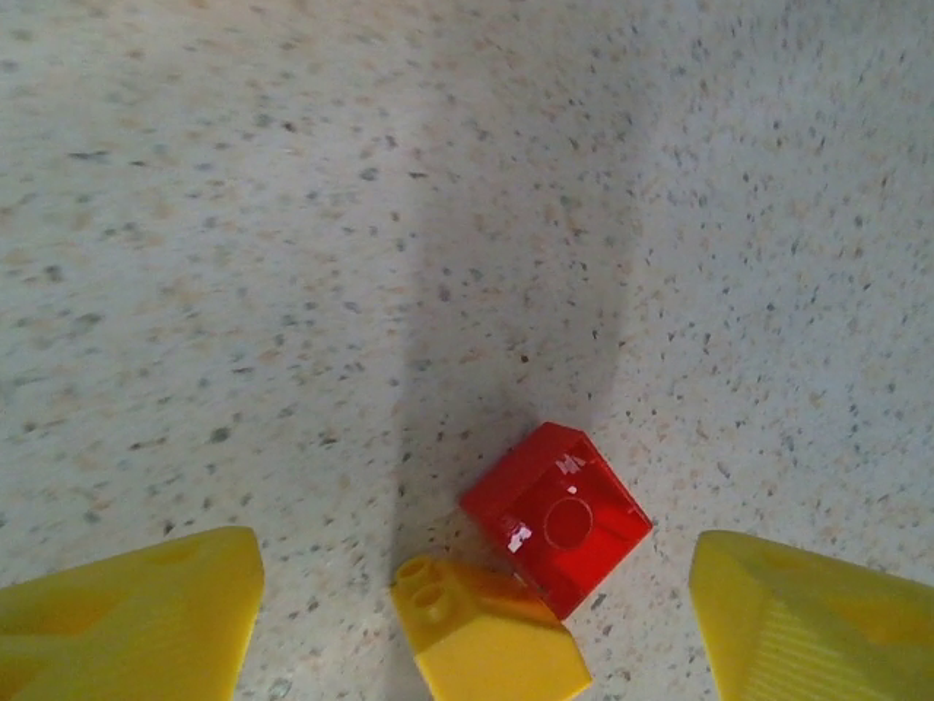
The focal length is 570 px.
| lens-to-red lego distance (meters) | 0.129 |
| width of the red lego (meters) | 0.031 |
